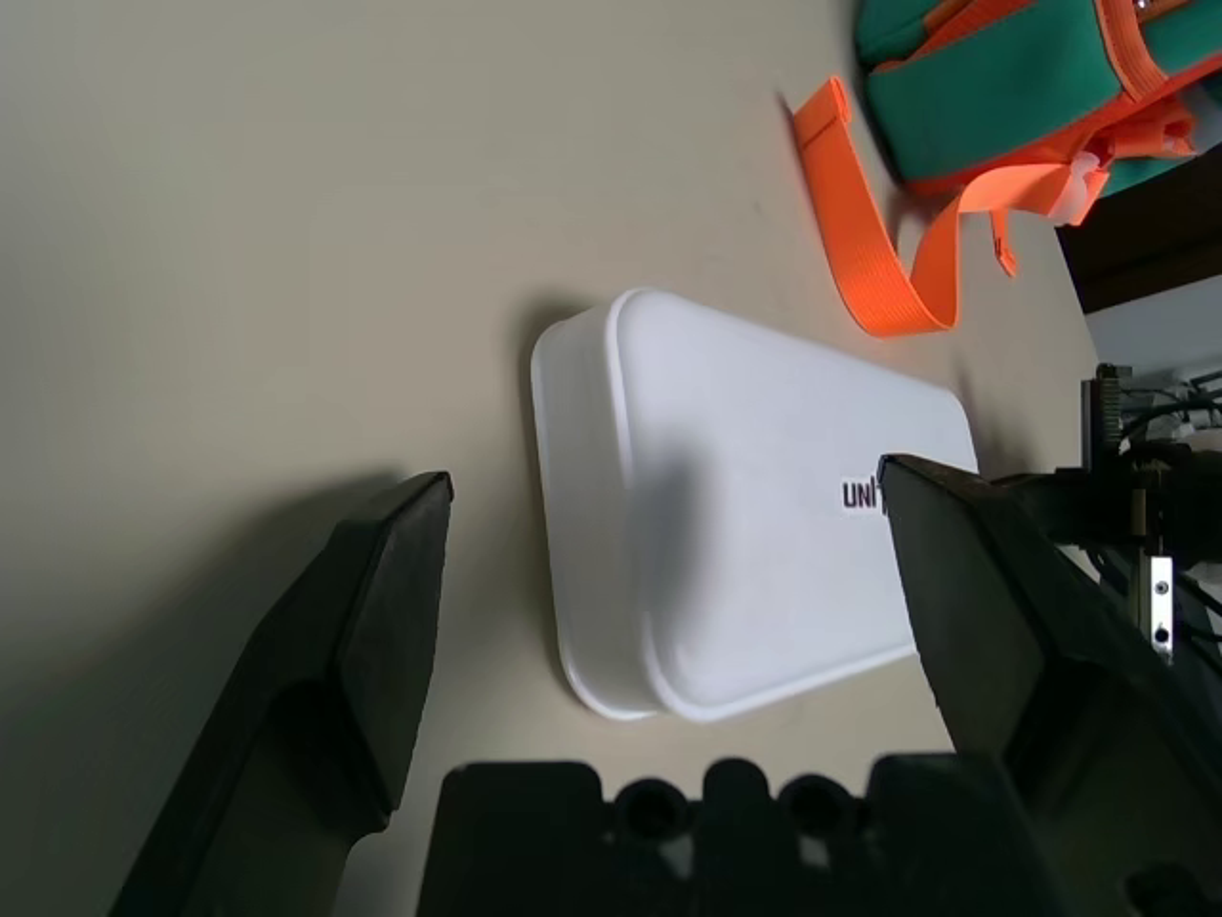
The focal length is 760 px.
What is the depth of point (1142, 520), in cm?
32.5
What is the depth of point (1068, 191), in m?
0.375
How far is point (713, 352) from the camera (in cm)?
17.5
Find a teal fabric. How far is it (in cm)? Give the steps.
Pixel: (888, 27)
Opposite edges: (856, 33), (925, 33)
Size in the image = 925 - 856 = 69 px
Physical size ≈ 3.4 cm
Depth = focal length · physical size / size in the image = 760 · 3.4 / 69 = 37.4 cm
